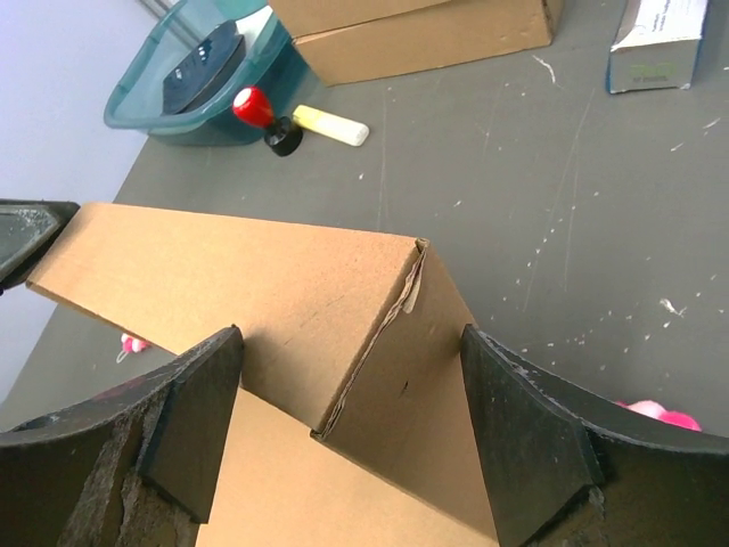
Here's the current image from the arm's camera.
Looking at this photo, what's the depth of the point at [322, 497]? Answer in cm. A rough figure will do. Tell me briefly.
The point at [322, 497] is at a depth of 31 centimetres.
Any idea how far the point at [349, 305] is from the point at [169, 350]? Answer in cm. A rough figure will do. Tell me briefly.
Between the point at [349, 305] and the point at [169, 350], the distance is 8 centimetres.
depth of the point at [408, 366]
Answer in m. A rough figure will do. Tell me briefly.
The z-distance from the camera to the point at [408, 366] is 0.13 metres.
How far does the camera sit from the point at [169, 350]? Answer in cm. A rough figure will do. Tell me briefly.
Relative to the camera, the point at [169, 350] sits at a depth of 16 centimetres.
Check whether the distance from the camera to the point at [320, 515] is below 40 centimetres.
yes
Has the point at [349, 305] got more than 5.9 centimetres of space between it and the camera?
yes
